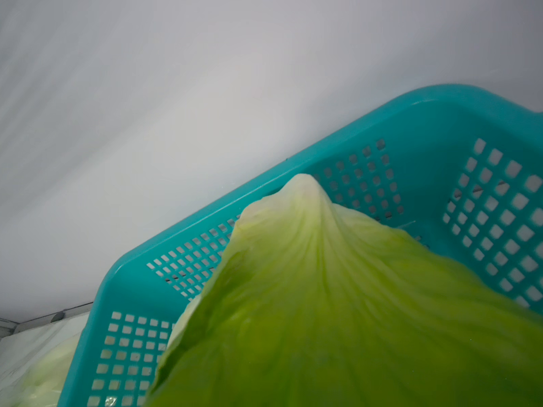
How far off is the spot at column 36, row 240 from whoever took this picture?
27.6 cm

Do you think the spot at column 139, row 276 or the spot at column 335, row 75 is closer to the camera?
the spot at column 335, row 75

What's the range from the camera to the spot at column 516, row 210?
14.2 cm

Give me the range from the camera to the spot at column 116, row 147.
18.3 cm

